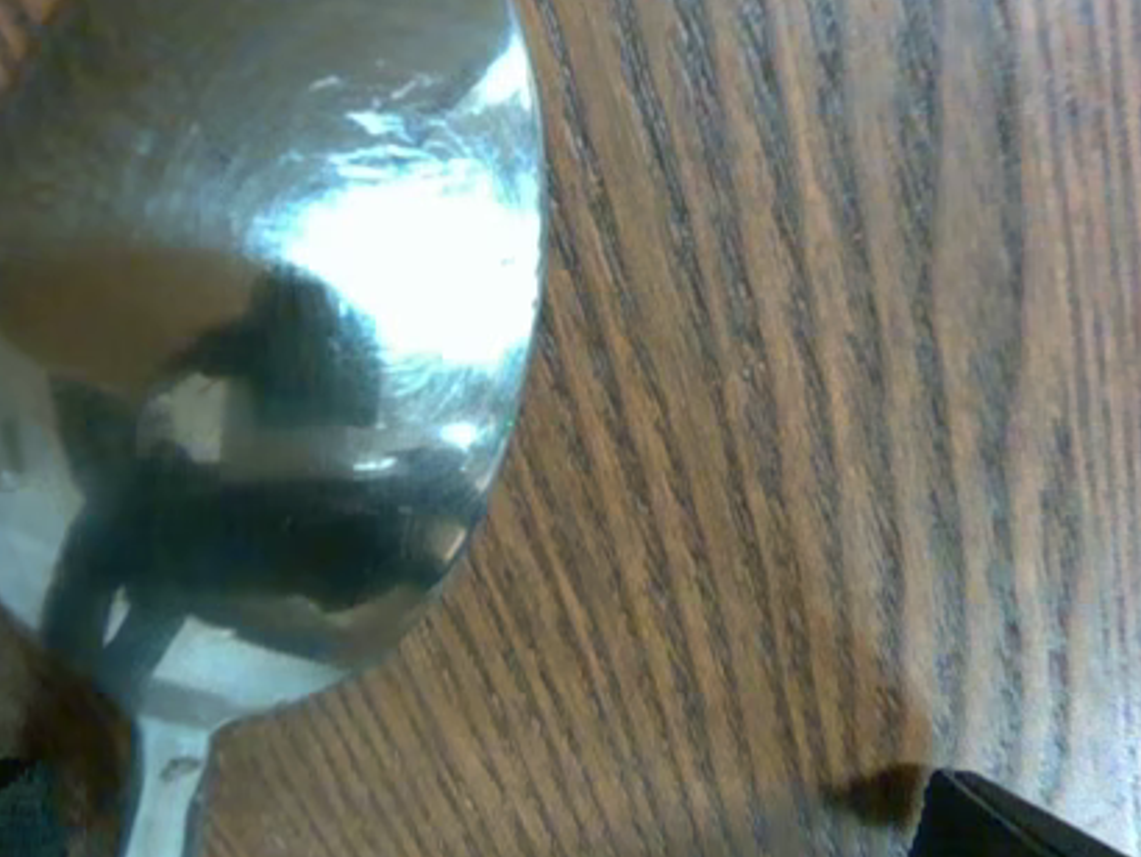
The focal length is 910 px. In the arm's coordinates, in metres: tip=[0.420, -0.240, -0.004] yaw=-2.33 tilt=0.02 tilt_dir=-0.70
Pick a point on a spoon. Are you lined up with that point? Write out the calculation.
Spoon: at (249, 240)
Where the gripper would land: (477, 795)
Error right in the image ≈ -0.018 m
Error up in the image ≈ 0.058 m
Image right, in the arm's axes = (cos(yaw), sin(yaw)) = (cos(-2.33), sin(-2.33)) = (-0.688, -0.725)
Image up, in the arm's axes = (-sin(yaw), cos(yaw)) = (0.725, -0.688)
Move = error right · image right + error up · image up = -0.018 · (-0.688, -0.725) + 0.058 · (0.725, -0.688) = (0.054, -0.027) m
Goal = tip + move = (0.420, -0.240) + (0.054, -0.027) = (0.474, -0.267) m
Distance to move = √(0.054² + (-0.027)²) = 0.060 m
Lined up (within 0.02 m)? 0.060 ≥ 0.02, so no
